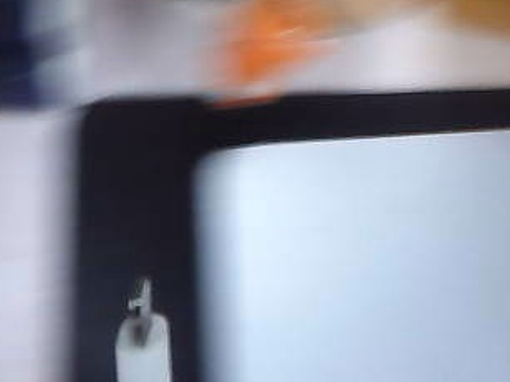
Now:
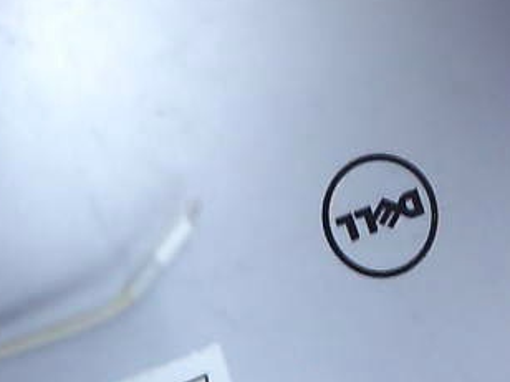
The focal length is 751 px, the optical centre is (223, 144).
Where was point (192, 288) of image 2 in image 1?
out of view
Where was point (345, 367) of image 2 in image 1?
out of view
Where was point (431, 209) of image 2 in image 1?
out of view
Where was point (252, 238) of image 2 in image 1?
out of view
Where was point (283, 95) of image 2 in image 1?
out of view
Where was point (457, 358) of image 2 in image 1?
out of view
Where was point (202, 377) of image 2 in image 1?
out of view
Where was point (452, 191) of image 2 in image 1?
out of view
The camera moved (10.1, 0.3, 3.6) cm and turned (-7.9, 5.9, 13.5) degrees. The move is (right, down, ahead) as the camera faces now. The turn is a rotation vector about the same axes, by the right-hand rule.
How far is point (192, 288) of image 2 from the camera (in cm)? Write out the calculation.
In image 1: out of view, so can't triangulate
Depth by eye ≈ 23.9 cm
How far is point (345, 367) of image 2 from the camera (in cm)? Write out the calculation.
In image 1: out of view, so can't triangulate
Depth by eye ≈ 24.7 cm
